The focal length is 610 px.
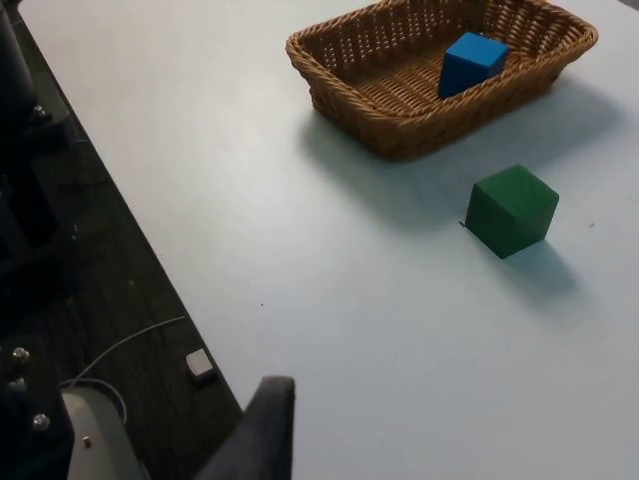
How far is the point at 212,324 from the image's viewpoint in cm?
47.5

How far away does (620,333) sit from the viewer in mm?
473

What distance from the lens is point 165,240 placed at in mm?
535

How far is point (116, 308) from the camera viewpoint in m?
1.51

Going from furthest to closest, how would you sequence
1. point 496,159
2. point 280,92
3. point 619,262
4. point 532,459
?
1. point 280,92
2. point 496,159
3. point 619,262
4. point 532,459

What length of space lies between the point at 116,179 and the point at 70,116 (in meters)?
0.07

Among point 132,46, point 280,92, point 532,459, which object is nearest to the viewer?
point 532,459

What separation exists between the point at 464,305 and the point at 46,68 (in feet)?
1.82

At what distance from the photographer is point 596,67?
2.372ft

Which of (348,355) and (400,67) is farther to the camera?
(400,67)

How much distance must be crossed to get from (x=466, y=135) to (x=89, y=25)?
500mm

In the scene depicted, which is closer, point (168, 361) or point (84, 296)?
point (168, 361)

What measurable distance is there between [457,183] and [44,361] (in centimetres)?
39.2

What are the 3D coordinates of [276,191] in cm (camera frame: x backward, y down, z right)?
(-57.8, -6.3, -4.0)

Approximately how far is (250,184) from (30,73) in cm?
21.2

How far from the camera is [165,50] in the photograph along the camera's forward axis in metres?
0.74

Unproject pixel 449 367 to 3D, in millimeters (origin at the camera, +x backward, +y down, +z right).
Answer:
(-451, 81, 97)

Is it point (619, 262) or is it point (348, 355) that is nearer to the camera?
point (348, 355)

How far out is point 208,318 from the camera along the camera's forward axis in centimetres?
47.9

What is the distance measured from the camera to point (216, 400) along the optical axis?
1347mm

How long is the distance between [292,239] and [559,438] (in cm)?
26.2

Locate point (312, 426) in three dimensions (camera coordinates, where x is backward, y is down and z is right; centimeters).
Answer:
(-41.9, 11.6, -0.4)

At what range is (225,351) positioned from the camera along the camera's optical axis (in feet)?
1.51
